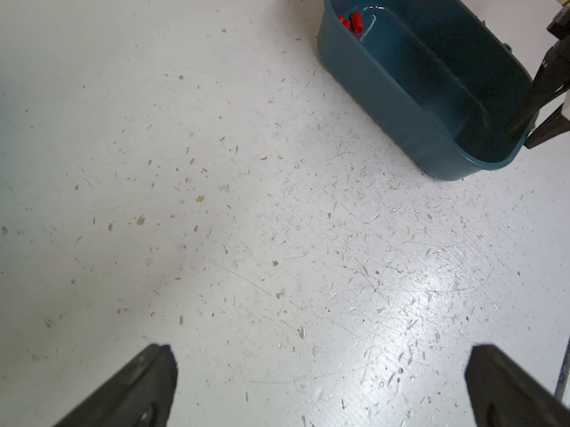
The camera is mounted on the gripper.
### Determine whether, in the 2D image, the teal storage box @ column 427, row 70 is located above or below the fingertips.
above

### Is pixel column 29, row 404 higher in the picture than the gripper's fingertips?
no

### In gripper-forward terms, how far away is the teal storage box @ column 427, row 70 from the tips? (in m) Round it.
0.35 m

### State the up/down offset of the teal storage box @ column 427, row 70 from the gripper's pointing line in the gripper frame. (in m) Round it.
up 0.03 m

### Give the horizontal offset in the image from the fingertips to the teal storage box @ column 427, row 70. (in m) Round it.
right 0.13 m

